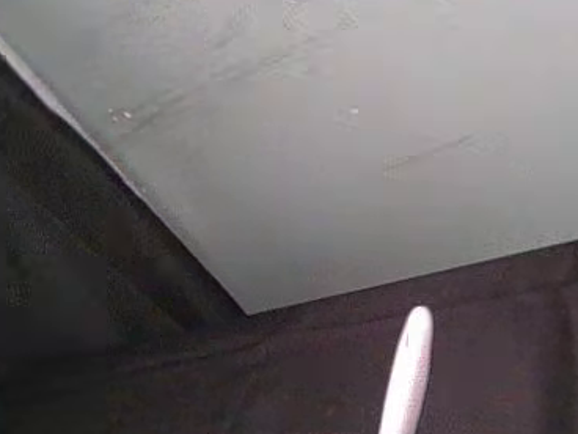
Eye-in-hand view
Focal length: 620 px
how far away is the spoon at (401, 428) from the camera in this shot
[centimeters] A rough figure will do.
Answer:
Roughly 19 centimeters from the viewpoint.
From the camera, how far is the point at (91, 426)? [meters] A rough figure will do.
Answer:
0.63 meters from the camera.
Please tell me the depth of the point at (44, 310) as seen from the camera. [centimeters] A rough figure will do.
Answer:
Maybe 97 centimeters.
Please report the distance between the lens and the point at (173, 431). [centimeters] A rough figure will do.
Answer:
Somewhere near 53 centimeters.
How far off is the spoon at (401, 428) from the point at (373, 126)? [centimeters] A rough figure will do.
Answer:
About 62 centimeters.
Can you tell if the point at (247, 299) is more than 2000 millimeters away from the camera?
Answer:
No.
